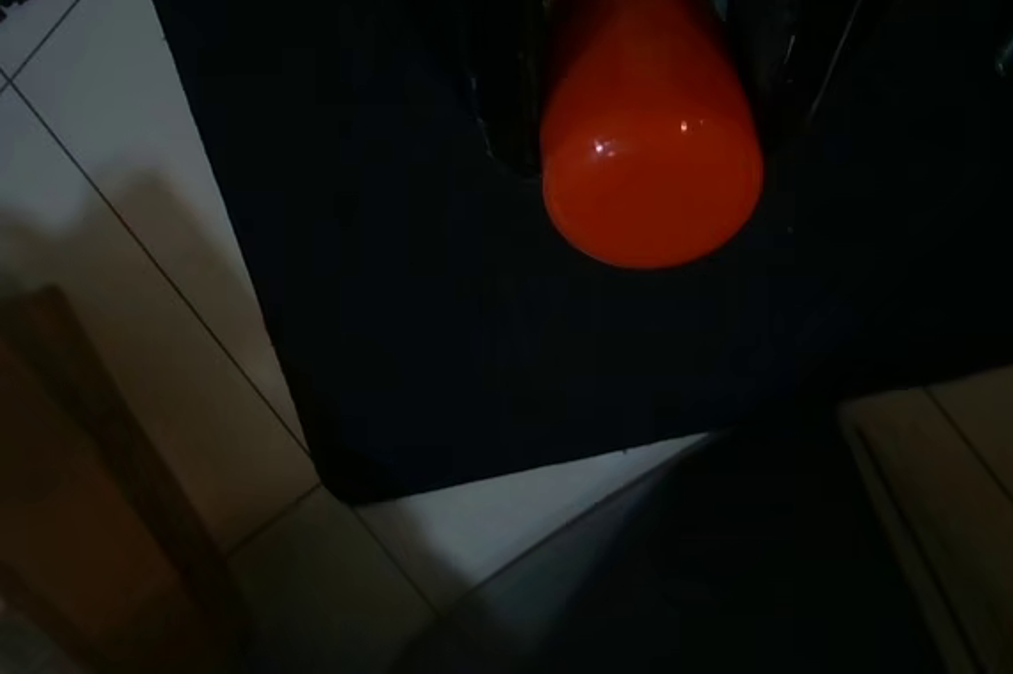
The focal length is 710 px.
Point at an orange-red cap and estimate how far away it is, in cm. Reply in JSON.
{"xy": [648, 137], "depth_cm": 6.9}
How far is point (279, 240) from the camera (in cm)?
73.9
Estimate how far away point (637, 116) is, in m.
0.069
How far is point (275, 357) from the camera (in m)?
0.770
